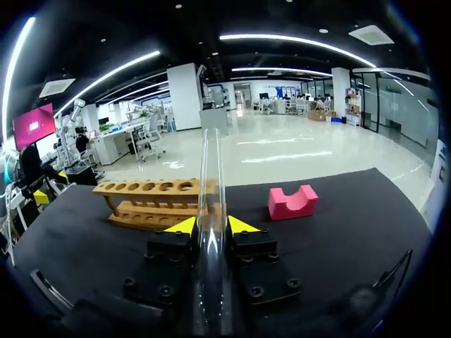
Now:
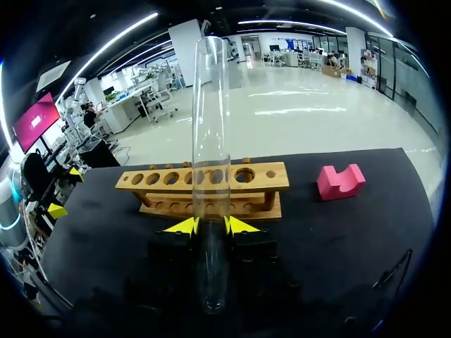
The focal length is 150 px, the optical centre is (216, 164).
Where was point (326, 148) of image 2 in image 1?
hidden
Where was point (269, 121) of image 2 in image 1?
[252, 168]
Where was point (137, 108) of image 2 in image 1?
[127, 144]
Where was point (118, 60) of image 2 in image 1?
[117, 92]
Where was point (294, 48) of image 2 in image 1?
[283, 96]
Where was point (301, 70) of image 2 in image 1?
[288, 117]
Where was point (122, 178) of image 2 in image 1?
[98, 185]
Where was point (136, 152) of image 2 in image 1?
hidden
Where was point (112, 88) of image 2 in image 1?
[107, 119]
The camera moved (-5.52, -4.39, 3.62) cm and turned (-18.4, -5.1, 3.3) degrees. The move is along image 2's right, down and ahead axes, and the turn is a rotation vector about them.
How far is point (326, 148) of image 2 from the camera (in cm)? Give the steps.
Same point in image 1: hidden, so can't triangulate
Depth ~ 134.8 cm
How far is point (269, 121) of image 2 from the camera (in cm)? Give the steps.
Same point in image 1: (252, 168)
Lens distortion: small
With the camera's turn undone = (252, 168) rotated by (18.4, 5.1, -3.3) degrees = (267, 115)
Disparity in y = 115 - 121 = -6 px, too small to triangulate
Depth ~ 194.7 cm
